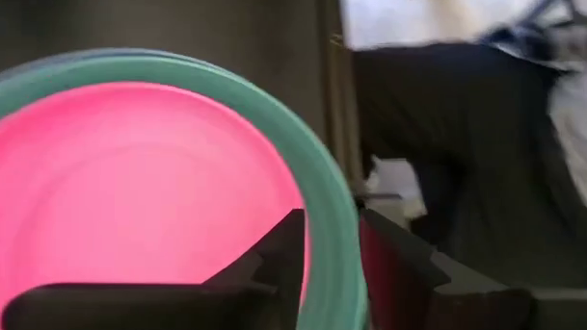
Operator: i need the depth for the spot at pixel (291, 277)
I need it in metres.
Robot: 0.071 m.
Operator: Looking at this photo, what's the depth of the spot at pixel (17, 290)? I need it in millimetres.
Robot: 171 mm.
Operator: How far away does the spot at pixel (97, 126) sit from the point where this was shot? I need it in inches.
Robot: 7.5 in.
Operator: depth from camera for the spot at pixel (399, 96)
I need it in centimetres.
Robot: 53.4 cm.
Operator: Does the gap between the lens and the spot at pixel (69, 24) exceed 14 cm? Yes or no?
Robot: Yes.
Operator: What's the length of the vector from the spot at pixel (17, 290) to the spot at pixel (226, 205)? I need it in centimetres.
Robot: 11.8 cm.
